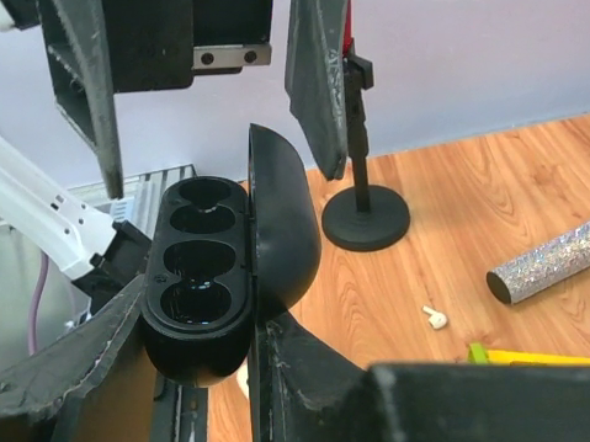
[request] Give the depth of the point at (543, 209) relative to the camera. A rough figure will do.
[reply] About 67 centimetres.
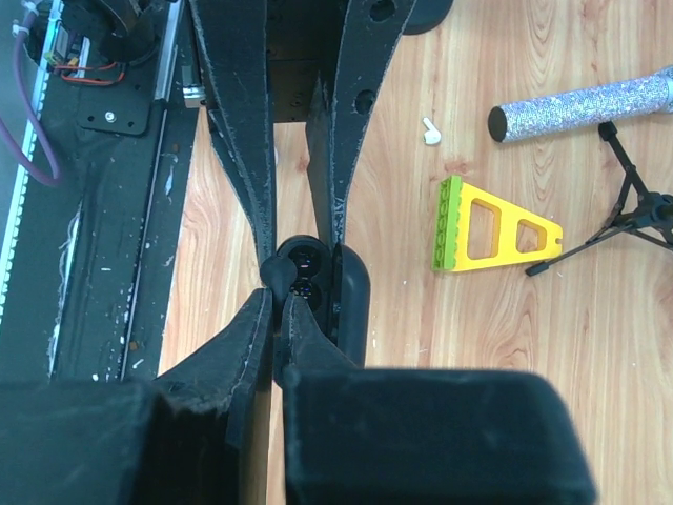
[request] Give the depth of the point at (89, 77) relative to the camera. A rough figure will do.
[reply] About 43 centimetres.
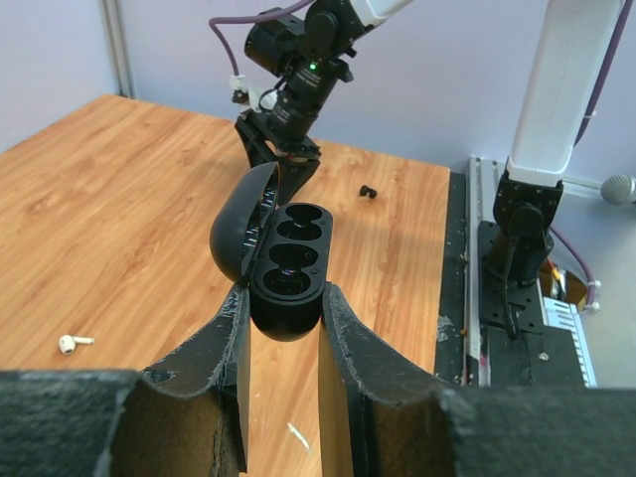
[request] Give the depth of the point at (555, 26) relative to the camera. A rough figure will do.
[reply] About 39 centimetres.
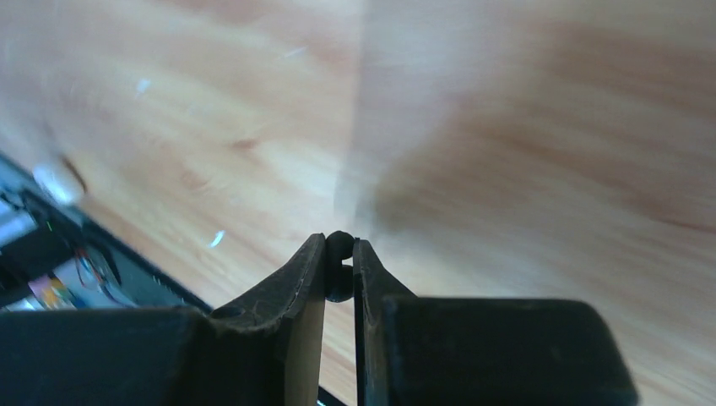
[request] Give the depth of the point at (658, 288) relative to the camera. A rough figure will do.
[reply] About 10 centimetres.
